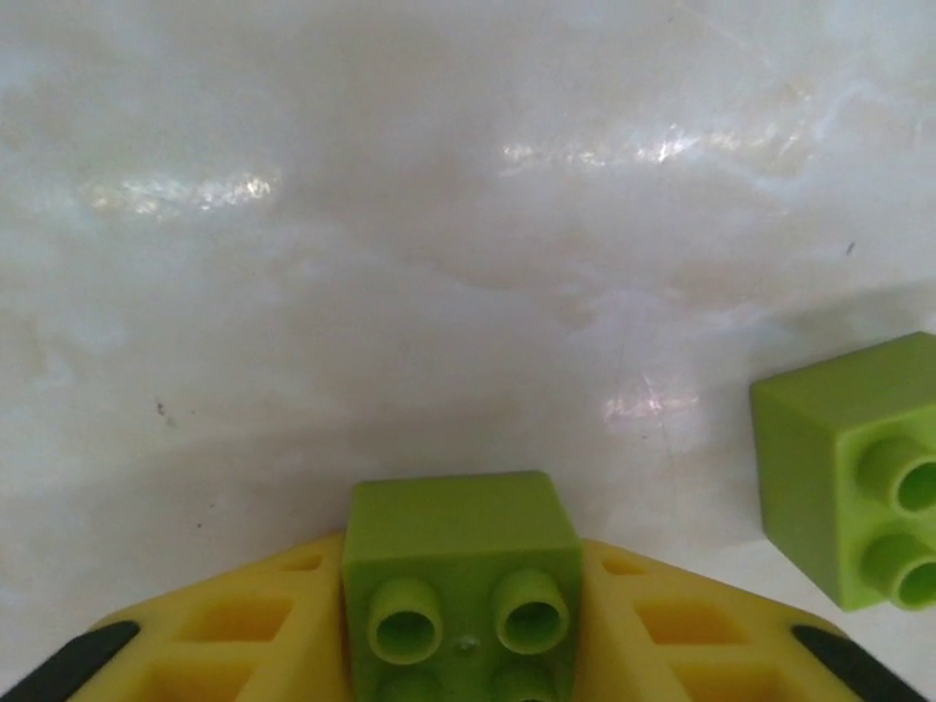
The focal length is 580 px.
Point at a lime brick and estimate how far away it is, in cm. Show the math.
Position in the image: (454, 530)
Endpoints: (344, 586), (581, 586)
Span in pixels = 581 - 344 = 237 px
Real span ~ 3.1 cm
Depth = focal length * real span / span in pixels = 580 * 3.1 / 237 = 7.6 cm
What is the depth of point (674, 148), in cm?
8.0
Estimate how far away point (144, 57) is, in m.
0.070
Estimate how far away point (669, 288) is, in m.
0.086
